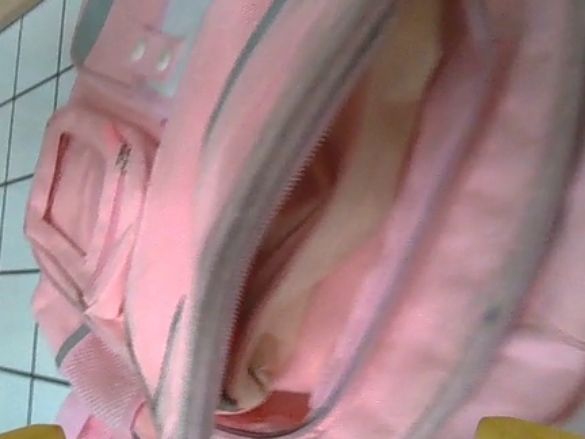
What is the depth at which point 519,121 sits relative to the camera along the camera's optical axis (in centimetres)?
18.0

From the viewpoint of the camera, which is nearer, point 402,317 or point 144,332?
point 402,317

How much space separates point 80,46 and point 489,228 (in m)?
0.31

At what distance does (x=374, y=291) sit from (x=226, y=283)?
0.201 feet

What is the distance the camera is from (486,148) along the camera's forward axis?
0.18 meters

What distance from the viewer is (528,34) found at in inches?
7.21

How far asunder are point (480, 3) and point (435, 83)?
3.0cm

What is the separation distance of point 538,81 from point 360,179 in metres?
0.06

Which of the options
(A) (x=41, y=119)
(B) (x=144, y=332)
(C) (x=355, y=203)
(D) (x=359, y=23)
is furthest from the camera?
(A) (x=41, y=119)

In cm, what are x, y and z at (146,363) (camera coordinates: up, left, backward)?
(-6.5, 6.6, -23.5)

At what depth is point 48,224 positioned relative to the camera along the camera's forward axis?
39.5 cm

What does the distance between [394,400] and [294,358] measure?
0.159 feet

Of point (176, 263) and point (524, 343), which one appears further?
point (176, 263)

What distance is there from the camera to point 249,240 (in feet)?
0.55

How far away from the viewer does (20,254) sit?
53.1 cm

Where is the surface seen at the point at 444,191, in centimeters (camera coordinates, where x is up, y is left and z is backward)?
(0.9, -5.2, -18.9)

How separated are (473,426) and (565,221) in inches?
2.92

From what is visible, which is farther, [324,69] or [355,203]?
[355,203]

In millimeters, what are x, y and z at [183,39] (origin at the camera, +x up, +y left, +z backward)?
(99, 60, -297)

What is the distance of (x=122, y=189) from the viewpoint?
12.35 inches

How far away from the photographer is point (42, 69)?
0.56 meters

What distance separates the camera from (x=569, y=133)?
0.17m

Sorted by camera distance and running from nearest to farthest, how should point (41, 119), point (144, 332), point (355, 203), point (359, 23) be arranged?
point (359, 23), point (355, 203), point (144, 332), point (41, 119)
